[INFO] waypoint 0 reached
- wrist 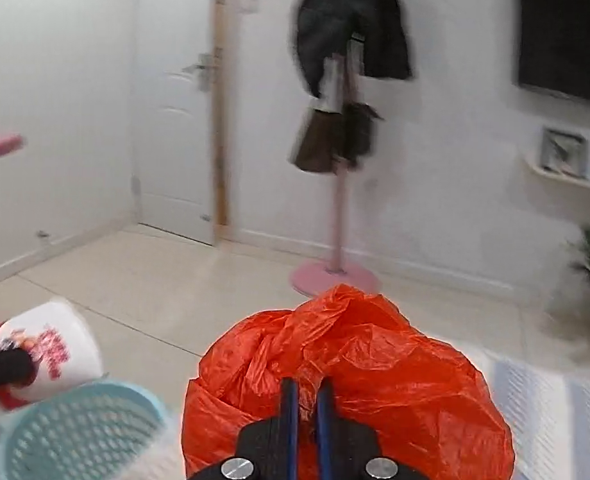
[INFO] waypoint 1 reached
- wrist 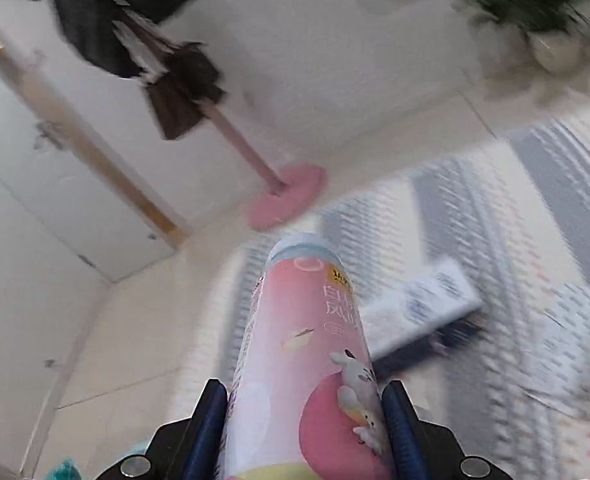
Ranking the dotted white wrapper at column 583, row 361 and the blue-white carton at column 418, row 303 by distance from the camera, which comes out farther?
blue-white carton

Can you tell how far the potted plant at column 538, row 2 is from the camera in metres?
0.88

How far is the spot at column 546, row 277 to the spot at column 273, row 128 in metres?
1.52

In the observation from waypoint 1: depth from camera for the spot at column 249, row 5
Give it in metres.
1.32

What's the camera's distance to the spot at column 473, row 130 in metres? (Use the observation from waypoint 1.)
1.17

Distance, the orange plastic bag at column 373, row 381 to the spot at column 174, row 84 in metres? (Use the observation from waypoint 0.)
2.18

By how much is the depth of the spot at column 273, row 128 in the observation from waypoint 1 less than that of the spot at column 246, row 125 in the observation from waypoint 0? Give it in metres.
0.27

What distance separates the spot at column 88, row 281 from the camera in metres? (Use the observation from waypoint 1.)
2.28

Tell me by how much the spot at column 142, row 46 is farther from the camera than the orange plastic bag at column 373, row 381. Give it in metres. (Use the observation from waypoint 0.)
1.96

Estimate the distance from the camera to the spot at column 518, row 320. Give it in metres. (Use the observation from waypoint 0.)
1.39

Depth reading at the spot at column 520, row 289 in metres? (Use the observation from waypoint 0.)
1.49

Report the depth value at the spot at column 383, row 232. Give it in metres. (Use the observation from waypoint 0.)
1.74

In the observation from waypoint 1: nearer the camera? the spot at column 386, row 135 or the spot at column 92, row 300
spot at column 386, row 135

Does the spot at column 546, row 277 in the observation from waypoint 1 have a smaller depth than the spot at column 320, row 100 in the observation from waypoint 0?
yep

